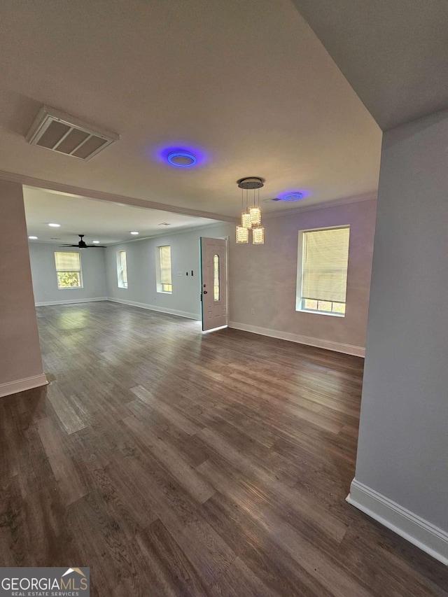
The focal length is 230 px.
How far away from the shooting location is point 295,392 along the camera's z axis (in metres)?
2.77

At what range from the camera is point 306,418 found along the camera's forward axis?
229 centimetres

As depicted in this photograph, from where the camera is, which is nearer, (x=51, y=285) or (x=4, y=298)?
(x=4, y=298)

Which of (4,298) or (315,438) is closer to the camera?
(315,438)

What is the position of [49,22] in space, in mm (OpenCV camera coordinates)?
(-742, -1171, 993)

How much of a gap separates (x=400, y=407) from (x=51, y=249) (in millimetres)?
11068

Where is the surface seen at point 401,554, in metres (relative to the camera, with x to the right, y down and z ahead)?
(0.91, 1.32, 1.20)

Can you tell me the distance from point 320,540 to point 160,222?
5.55 metres

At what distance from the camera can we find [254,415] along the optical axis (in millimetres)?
2354

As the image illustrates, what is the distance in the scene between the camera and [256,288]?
5.15 m

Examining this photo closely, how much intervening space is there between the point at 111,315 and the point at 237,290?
4.24m

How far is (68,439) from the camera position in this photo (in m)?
2.04

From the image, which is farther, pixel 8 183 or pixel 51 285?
pixel 51 285

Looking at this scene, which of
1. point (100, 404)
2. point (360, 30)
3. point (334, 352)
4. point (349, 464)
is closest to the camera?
point (360, 30)

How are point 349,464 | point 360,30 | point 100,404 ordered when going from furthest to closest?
point 100,404 > point 349,464 > point 360,30

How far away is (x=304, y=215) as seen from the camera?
4.28 meters

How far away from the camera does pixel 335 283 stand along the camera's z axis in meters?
4.07

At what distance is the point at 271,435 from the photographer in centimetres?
207

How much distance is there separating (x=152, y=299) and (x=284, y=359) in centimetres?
549

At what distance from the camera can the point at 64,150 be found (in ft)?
6.55

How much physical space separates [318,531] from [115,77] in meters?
2.74

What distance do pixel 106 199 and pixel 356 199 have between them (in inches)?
148

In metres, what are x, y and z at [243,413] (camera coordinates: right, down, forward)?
(0.20, 1.17, 2.39)
